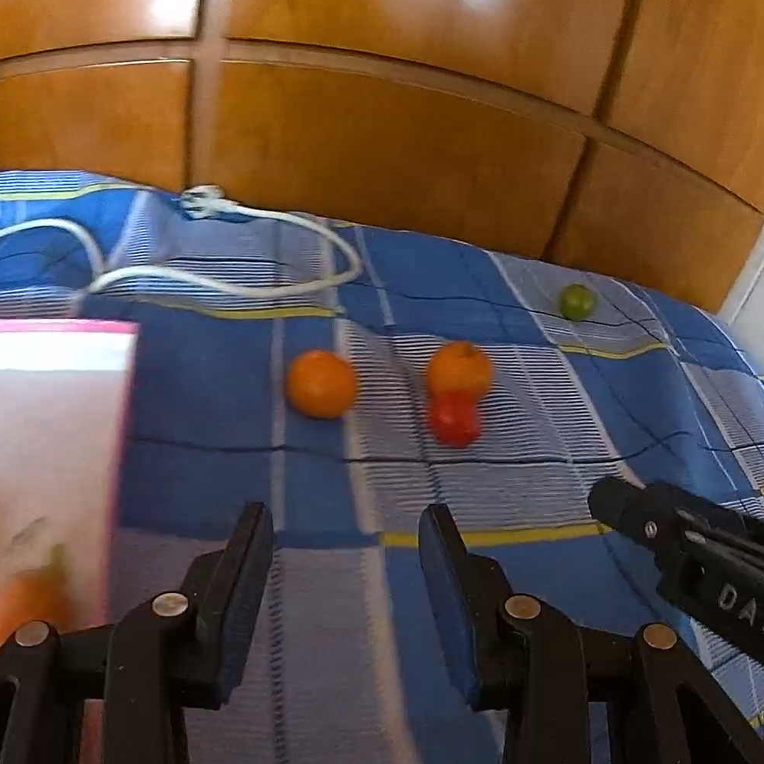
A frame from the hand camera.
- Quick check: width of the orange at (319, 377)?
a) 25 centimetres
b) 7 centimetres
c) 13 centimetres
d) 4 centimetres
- d
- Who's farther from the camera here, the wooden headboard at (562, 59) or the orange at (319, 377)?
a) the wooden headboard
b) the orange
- a
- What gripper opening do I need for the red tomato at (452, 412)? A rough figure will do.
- 3 centimetres.
